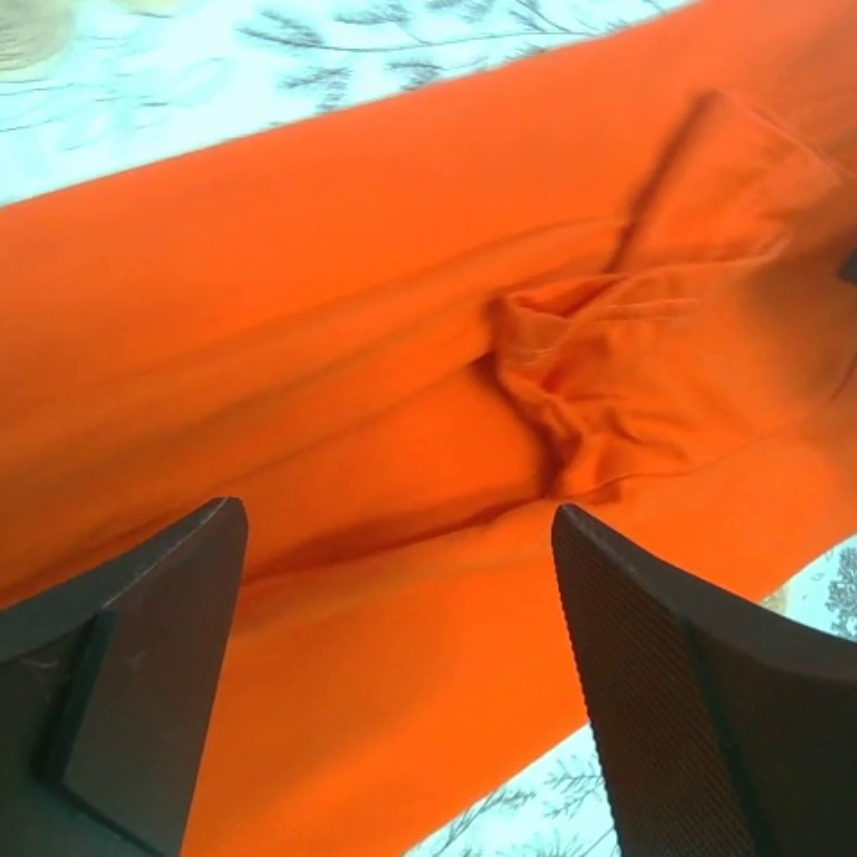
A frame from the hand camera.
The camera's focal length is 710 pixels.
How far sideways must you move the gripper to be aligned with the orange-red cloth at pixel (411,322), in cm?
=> right 0.4 cm
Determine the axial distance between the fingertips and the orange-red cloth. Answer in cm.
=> roughly 7.1 cm
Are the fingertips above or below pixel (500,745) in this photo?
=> above
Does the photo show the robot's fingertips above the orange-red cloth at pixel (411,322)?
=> no
